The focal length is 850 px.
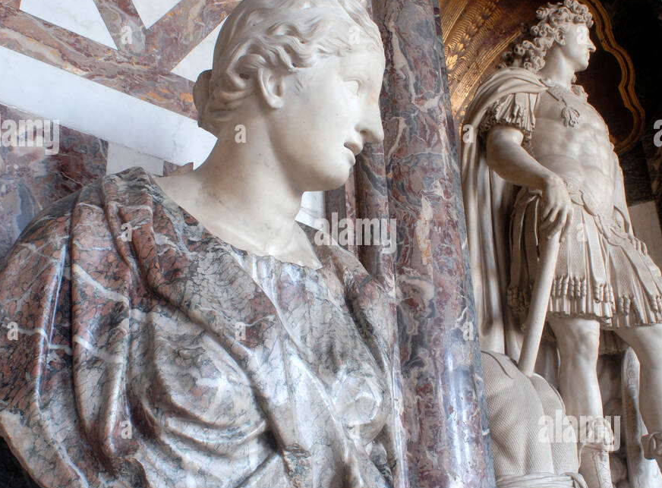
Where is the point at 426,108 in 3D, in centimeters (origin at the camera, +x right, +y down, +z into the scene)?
(33, -47, 296)

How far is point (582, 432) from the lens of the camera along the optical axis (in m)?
3.58

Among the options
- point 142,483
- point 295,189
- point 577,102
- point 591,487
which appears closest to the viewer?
point 142,483

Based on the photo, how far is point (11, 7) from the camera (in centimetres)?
226

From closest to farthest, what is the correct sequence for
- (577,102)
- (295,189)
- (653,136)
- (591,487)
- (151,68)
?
1. (295,189)
2. (151,68)
3. (591,487)
4. (577,102)
5. (653,136)

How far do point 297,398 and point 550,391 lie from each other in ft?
6.88

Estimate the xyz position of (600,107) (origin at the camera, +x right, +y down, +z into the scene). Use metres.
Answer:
(1.94, -0.98, 6.13)

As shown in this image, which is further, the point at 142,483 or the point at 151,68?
the point at 151,68

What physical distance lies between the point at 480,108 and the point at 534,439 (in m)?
1.79

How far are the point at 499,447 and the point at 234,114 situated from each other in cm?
185

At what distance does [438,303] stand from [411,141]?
23.4 inches

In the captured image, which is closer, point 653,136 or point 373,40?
point 373,40

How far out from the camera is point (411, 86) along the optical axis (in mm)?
2987

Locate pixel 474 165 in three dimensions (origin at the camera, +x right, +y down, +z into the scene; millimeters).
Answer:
(718, -395, 4272)

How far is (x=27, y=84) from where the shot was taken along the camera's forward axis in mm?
2205

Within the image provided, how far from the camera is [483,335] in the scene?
151 inches

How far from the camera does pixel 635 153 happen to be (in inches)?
239

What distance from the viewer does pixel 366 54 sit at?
1.87 meters

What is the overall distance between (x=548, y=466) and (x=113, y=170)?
1906 mm

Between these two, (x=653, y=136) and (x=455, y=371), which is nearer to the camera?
(x=455, y=371)

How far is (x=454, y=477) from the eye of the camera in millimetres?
2387

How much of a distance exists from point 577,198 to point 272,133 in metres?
2.49

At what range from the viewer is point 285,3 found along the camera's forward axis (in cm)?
187
